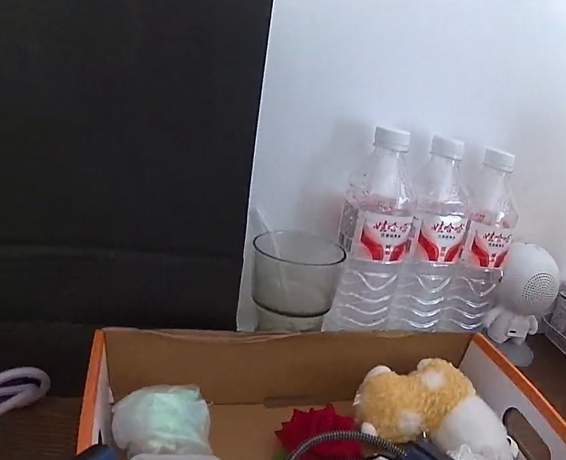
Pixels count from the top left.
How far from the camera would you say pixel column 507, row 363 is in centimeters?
39.2
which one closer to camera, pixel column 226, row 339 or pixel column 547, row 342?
pixel column 226, row 339
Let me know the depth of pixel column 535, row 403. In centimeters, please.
35.1
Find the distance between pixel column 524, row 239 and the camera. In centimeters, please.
57.7
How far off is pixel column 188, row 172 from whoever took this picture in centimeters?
35.0
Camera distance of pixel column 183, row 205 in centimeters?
35.6
